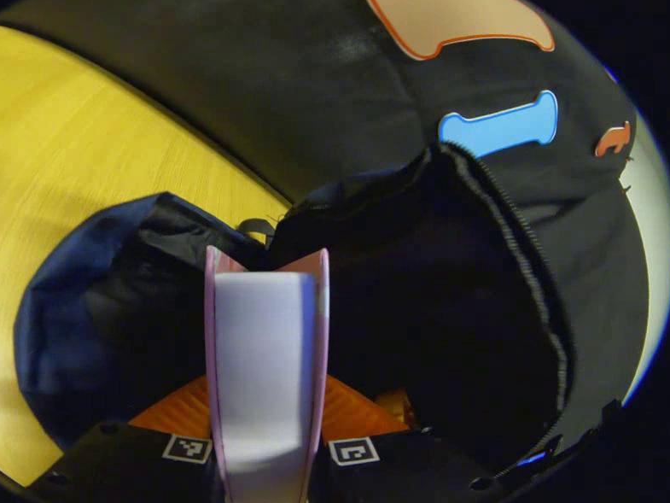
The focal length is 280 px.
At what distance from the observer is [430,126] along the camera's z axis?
349 mm

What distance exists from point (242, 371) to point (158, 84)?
38.9 cm

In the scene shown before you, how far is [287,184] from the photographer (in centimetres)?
48.8

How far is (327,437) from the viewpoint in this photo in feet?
0.23

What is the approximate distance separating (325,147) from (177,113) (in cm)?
23.4

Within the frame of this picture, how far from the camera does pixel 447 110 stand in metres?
0.32

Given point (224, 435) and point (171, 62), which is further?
point (171, 62)

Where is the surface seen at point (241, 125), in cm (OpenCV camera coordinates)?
(-12.3, -20.6, 33.5)

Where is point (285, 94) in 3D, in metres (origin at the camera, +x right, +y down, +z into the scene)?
(-0.049, -0.223, 0.286)

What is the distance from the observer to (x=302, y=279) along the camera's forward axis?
0.08 m

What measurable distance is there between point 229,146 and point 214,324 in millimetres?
405

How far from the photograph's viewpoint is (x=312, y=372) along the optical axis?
2.92 inches

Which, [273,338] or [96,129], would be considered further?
[96,129]

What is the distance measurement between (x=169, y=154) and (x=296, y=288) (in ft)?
1.07

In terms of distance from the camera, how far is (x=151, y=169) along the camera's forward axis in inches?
9.89

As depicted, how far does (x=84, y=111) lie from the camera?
16.2 cm

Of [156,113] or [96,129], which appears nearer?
[96,129]
